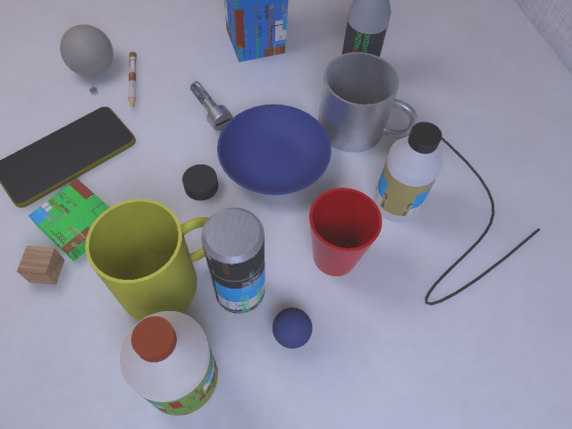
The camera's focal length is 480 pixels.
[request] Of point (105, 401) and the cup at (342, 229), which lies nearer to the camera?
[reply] Point (105, 401)
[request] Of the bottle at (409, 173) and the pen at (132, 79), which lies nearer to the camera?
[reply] The bottle
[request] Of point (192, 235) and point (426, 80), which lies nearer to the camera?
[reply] Point (192, 235)
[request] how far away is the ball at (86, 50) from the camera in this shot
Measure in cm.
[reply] About 61.5 cm
